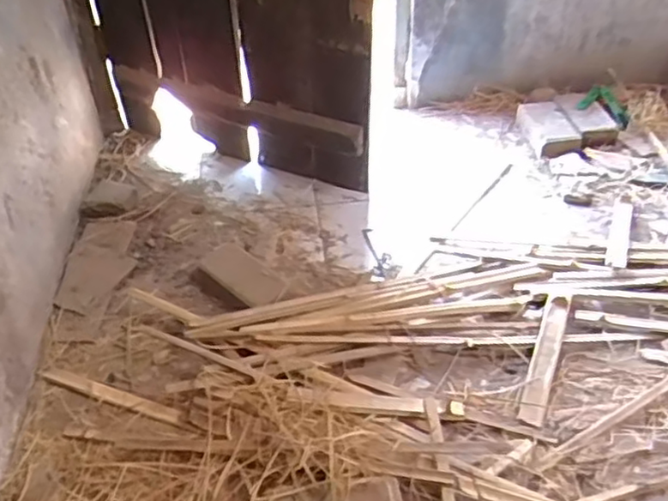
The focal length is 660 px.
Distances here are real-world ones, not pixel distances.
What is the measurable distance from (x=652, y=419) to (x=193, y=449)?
2.540 ft

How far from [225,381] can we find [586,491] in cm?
60.3

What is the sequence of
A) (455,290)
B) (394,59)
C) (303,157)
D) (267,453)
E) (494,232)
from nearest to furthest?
(267,453), (455,290), (494,232), (303,157), (394,59)

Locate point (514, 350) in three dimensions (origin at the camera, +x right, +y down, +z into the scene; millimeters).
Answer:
(334, 186, 1246)

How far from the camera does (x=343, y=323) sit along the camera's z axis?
1.277m

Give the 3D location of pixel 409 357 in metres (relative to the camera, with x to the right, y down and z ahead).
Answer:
(0.140, 0.199, 1.236)

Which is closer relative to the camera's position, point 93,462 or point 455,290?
point 93,462

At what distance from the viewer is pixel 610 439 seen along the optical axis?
111.4cm

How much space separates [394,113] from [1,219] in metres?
1.259

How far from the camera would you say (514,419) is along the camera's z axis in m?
1.147

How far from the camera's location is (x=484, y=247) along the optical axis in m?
1.464

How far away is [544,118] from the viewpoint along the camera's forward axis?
1.841 meters

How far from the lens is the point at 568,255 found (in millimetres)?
1451

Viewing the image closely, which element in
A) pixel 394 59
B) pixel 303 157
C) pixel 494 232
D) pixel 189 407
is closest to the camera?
pixel 189 407

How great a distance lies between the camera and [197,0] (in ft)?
5.217

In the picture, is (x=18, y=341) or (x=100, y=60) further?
(x=100, y=60)

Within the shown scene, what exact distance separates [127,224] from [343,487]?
879 millimetres

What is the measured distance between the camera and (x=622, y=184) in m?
1.676

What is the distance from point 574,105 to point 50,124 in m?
1.384

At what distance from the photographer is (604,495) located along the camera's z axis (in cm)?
104.0

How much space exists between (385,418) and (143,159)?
104.3cm

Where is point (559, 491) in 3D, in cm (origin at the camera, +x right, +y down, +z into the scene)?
(34.9, 37.5, 104.4)
